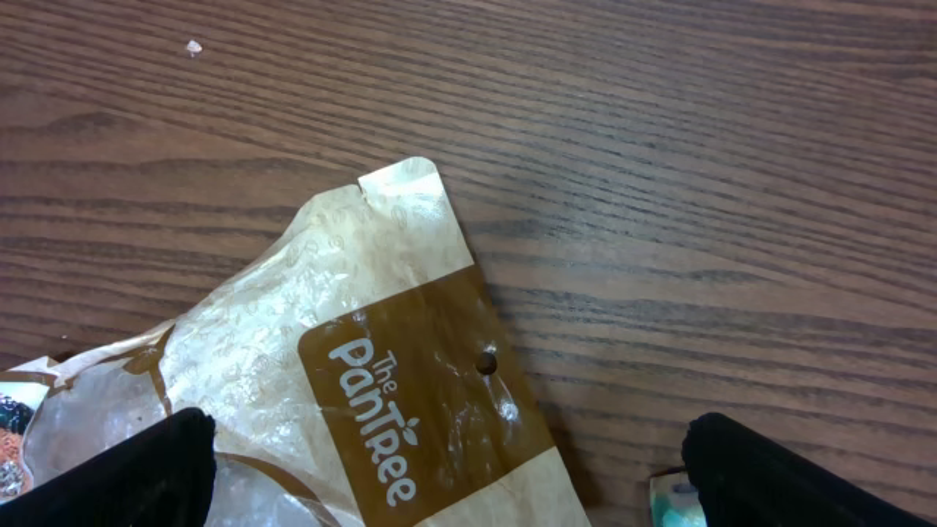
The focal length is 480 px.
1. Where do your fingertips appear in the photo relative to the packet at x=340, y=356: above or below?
In the photo, the fingertips are below the packet at x=340, y=356.
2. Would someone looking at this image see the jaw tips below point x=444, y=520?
No.
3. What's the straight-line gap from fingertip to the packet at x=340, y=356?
The gap between the jaw tips and the packet at x=340, y=356 is about 7.0 cm.
